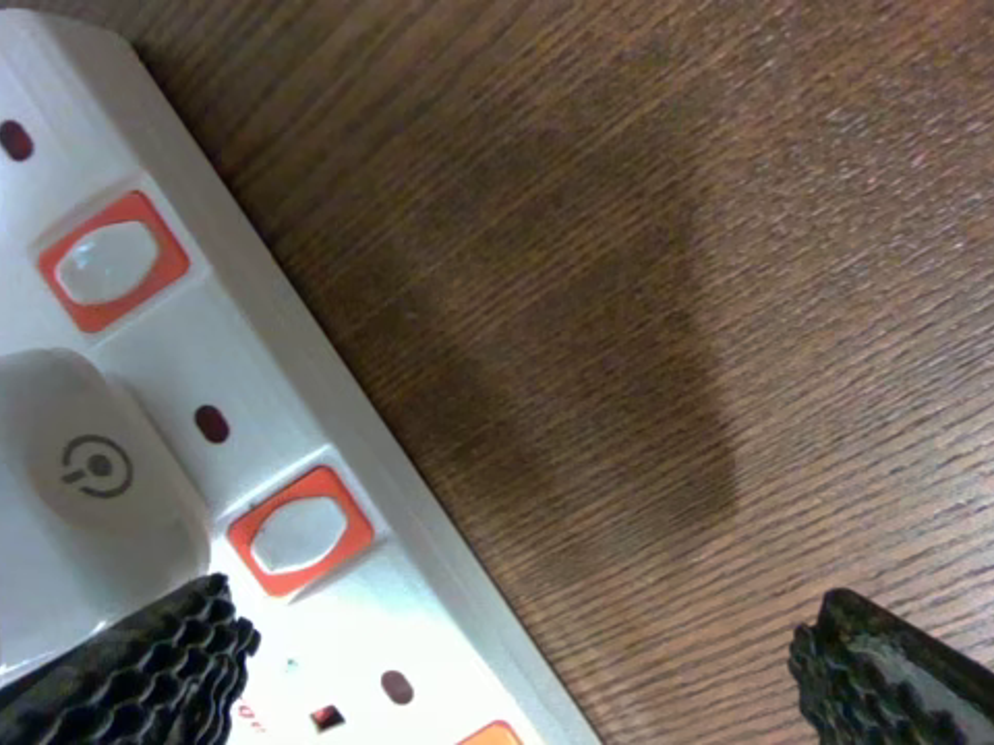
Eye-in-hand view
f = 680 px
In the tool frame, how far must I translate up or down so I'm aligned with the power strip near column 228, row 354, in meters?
up: 0.028
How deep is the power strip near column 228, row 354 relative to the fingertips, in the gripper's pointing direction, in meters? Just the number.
0.029
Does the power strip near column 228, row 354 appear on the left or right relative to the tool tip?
left
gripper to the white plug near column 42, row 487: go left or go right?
left
